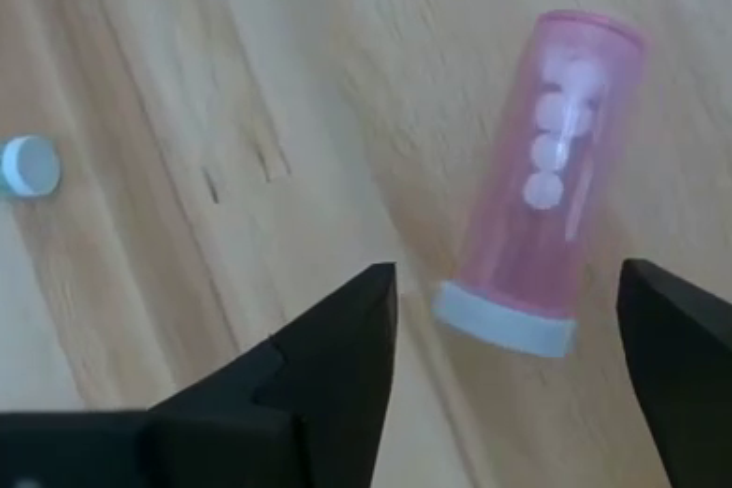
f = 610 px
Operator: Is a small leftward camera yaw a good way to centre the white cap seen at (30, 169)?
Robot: yes
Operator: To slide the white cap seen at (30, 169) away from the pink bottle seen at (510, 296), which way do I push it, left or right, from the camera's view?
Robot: left
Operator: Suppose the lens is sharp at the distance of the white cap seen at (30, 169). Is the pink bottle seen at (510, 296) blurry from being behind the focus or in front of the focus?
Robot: in front of the focus
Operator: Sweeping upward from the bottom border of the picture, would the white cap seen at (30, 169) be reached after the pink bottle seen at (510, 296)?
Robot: yes
